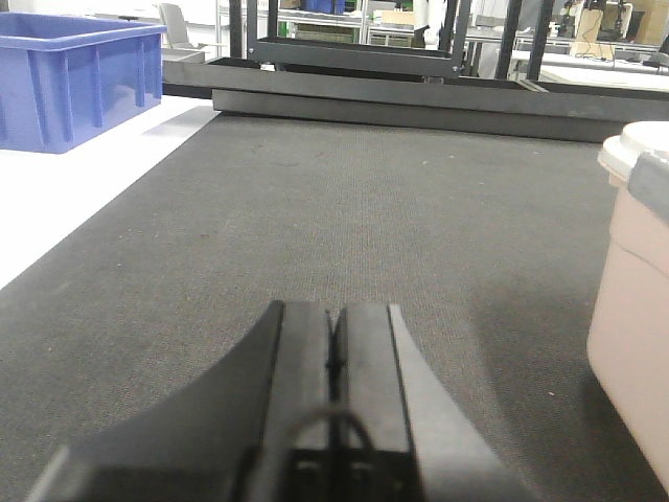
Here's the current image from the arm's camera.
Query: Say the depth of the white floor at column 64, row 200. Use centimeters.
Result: Around 55.5 cm.
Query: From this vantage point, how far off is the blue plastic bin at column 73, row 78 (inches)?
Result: 29.8 in from the camera.
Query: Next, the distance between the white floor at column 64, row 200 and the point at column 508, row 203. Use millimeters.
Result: That's roughly 503 mm.
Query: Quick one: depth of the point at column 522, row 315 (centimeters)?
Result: Looks like 39.5 cm.
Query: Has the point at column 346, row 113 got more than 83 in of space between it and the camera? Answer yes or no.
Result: no
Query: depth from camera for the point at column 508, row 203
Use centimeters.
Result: Around 62.3 cm.
